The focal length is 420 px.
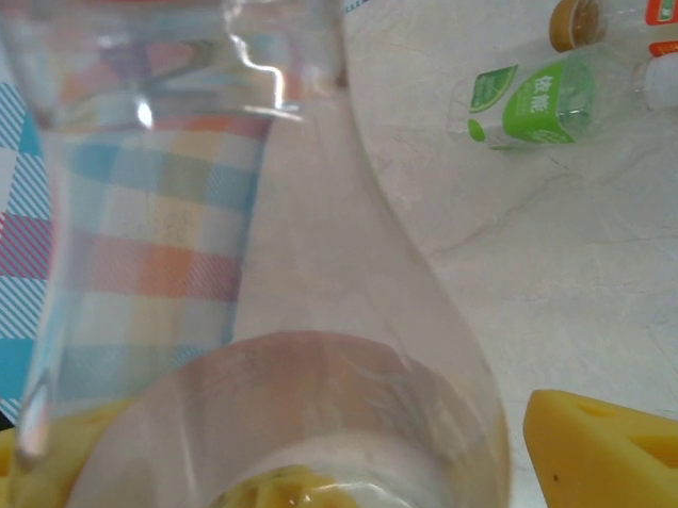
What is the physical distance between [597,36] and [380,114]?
24.3 cm

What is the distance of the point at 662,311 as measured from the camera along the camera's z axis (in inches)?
10.81

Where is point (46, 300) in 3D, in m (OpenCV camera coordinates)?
(-0.423, 0.068, 0.594)

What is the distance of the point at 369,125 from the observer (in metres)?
0.53

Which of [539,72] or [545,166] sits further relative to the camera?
[545,166]

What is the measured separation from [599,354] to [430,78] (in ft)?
1.06

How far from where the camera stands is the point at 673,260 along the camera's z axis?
0.28 metres

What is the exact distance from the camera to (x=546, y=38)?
365mm

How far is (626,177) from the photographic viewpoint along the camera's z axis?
0.30m

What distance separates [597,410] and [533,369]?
27.9 cm

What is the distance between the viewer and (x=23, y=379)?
1.912ft

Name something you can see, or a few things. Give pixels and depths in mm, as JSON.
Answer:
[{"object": "green-labelled bottle", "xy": [531, 107], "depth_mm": 306}]

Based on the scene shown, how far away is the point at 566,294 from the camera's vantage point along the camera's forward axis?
12.65 inches

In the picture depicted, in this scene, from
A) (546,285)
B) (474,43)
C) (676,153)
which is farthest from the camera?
(474,43)

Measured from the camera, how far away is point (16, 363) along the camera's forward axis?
1.891ft

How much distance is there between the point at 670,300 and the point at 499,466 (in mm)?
173

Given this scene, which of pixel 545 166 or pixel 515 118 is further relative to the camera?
pixel 545 166

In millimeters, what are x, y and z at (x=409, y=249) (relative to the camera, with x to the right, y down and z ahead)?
(75, -4, 447)
